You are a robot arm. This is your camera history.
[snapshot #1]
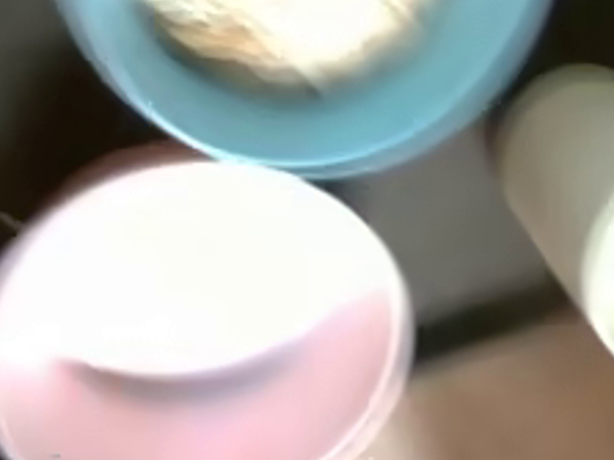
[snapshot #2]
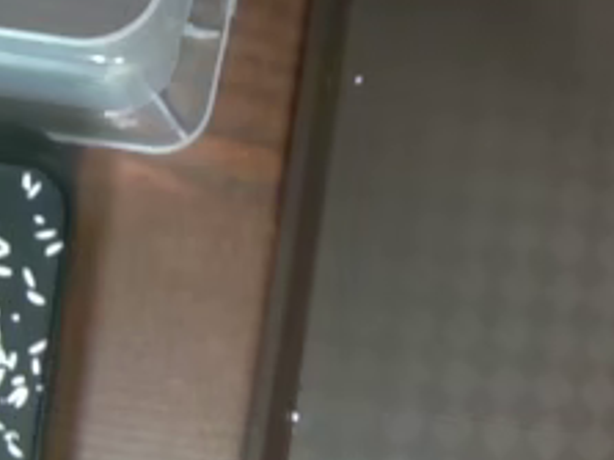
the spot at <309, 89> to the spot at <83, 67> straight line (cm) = 8.3
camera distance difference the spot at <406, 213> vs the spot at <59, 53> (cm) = 6.4
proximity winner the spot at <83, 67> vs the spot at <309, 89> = spot at <83, 67>
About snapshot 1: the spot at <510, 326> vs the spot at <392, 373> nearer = spot at <392, 373>
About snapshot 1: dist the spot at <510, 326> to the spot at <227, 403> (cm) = 11.1
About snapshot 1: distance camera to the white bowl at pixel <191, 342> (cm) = 30.3
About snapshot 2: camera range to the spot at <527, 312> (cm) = 32.0
